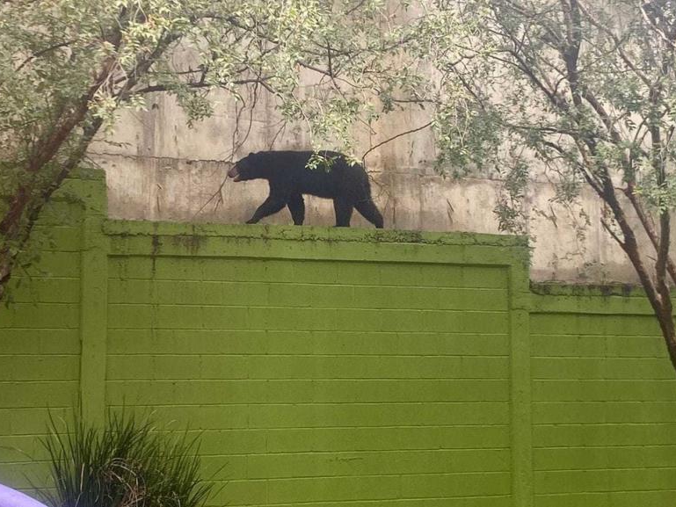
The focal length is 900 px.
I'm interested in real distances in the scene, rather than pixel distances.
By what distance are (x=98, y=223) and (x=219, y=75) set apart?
2.01m

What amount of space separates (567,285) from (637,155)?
6.35 feet

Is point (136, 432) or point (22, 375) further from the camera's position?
point (22, 375)

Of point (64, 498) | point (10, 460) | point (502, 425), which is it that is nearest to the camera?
point (64, 498)

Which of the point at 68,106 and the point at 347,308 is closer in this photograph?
the point at 68,106

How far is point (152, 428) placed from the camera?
22.8 feet

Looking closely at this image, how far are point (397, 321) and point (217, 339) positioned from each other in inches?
61.7

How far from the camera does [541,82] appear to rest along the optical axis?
782 cm

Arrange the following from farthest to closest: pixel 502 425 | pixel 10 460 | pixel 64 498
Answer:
pixel 502 425 > pixel 10 460 > pixel 64 498

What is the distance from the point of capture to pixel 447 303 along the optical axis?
7.95 metres

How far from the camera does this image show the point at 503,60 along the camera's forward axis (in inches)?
293

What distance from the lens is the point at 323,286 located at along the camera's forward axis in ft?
24.9

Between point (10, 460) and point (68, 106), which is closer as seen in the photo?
point (68, 106)

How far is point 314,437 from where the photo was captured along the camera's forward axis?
292 inches

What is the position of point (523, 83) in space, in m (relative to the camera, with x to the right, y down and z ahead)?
(1.71, -1.57, 8.32)

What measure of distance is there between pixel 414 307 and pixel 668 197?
2487mm

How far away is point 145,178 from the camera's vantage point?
7731mm

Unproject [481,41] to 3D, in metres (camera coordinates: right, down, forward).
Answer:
(1.18, -1.75, 7.44)

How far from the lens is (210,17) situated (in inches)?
234

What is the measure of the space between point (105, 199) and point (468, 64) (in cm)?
334

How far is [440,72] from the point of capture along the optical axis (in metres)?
7.78

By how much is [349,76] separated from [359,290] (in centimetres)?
181

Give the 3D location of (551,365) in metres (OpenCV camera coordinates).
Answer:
(1.94, 1.02, 8.17)
